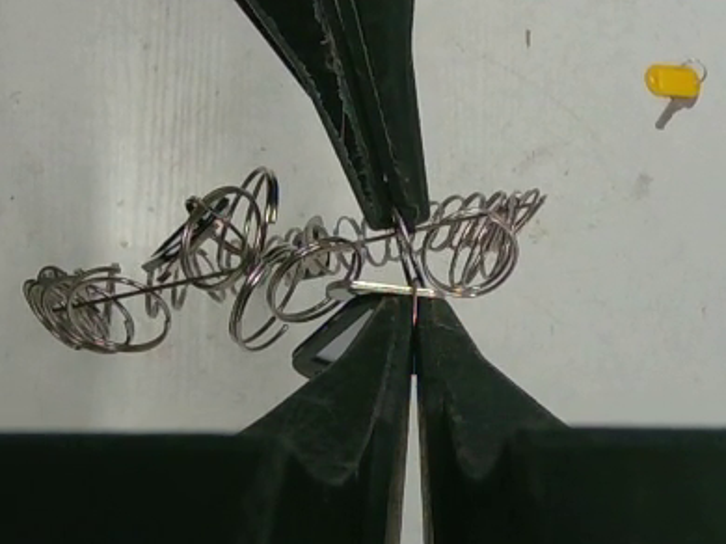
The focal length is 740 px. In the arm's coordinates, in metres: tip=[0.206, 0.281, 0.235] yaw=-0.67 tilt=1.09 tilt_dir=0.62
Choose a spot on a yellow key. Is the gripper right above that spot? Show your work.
Yellow key: at (669, 81)
Going straight down, the gripper lands at: (189, 326)
Gap right in the picture ≈ 0.323 m
Gap up in the picture ≈ 0.179 m
Picture right, in the arm's axes = (cos(yaw), sin(yaw)) = (cos(-0.67), sin(-0.67)) = (0.784, -0.621)
Picture up, in the arm's axes = (-sin(yaw), cos(yaw)) = (0.621, 0.784)
Move = gap right × picture right + gap up × picture up = 0.323 × (0.784, -0.621) + 0.179 × (0.621, 0.784) = (0.364, -0.060) m
Goal = tip + move = (0.206, 0.281) + (0.364, -0.060) = (0.570, 0.221) m
Length of the move = √(0.364² + (-0.060)²) = 0.369 m
Lined up (within 0.02 m)? 0.369 ≥ 0.02, so no
